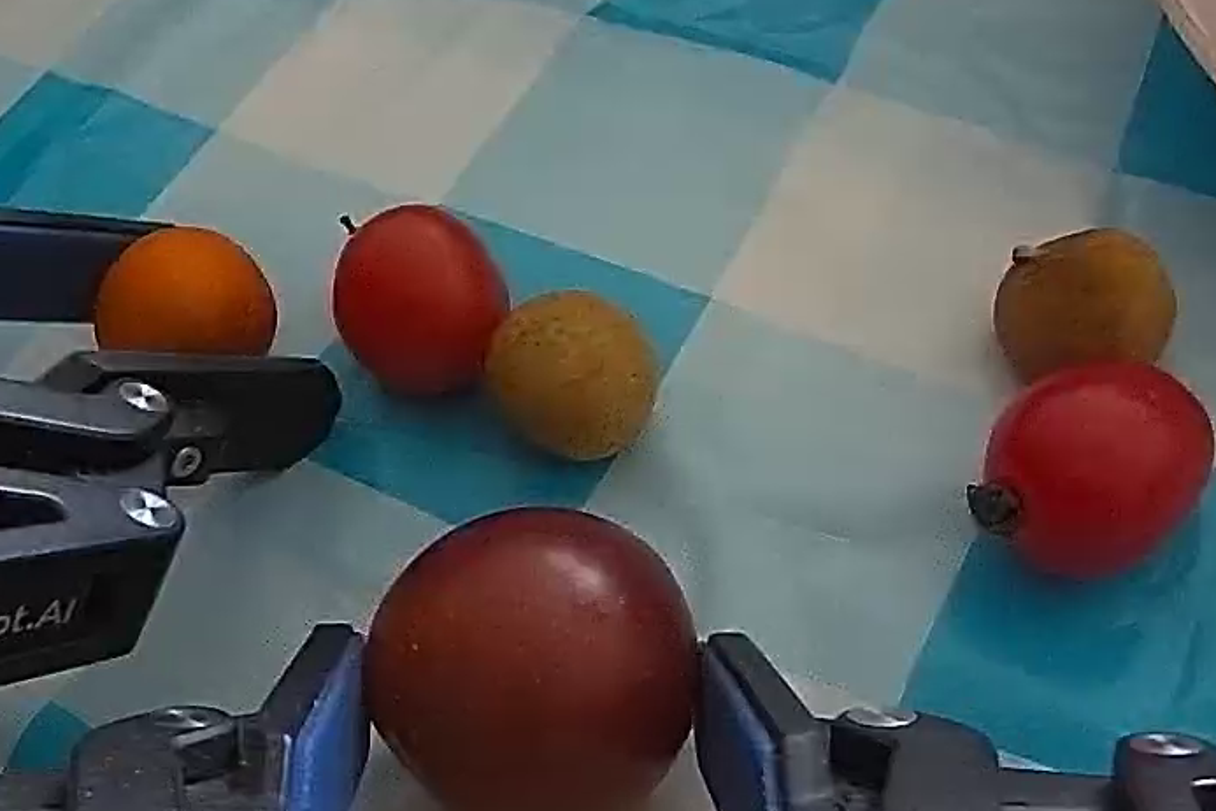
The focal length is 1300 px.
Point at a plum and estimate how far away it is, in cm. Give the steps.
Position in the image: (534, 674)
Opposite edges: (428, 547), (650, 793)
Size in the image = √((650 − 428)² + (793 − 547)²) = 331 px
Real size ≈ 3.5 cm
Depth = focal length × real size ÷ size in the image = 1300 × 3.5 ÷ 331 = 13.7 cm
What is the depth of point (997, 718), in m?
0.160
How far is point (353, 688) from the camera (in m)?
0.125
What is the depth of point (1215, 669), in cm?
15.7
